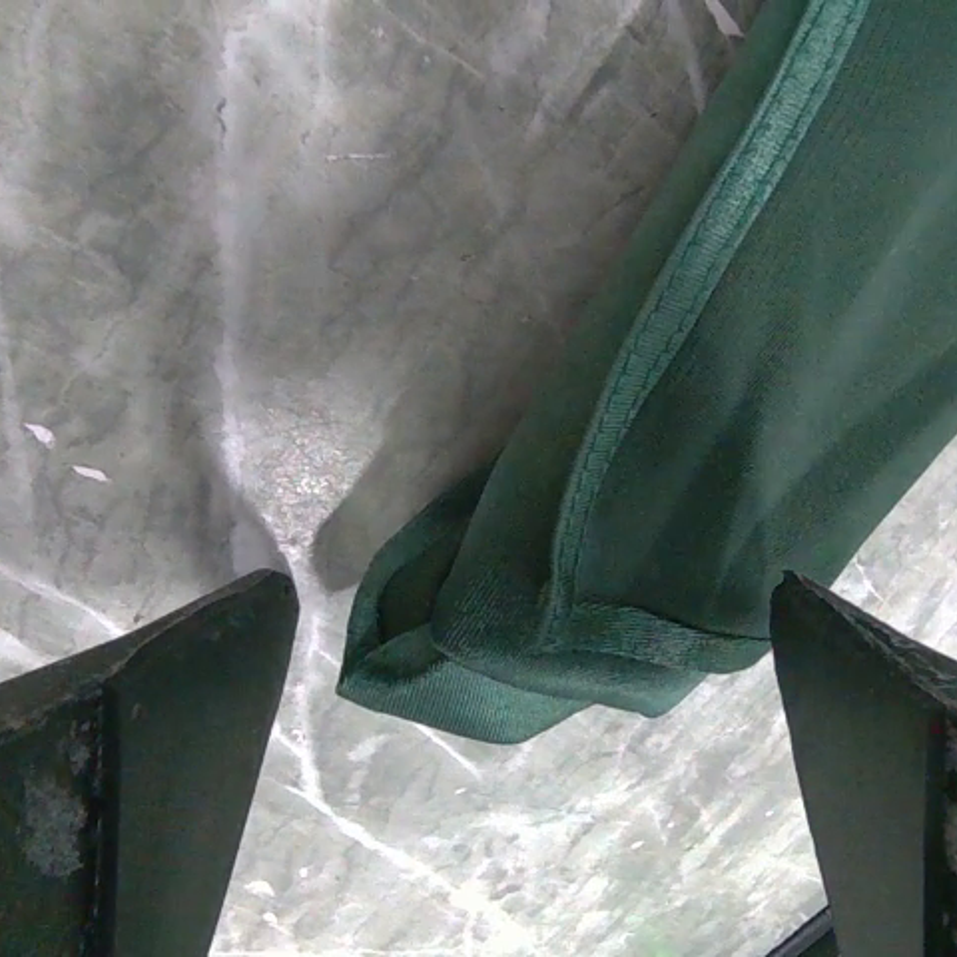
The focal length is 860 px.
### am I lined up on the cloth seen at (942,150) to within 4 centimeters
No.

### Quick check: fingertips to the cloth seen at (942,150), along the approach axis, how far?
~34 millimeters.

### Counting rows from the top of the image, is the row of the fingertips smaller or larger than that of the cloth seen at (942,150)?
Larger.

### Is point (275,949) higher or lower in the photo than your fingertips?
Lower.

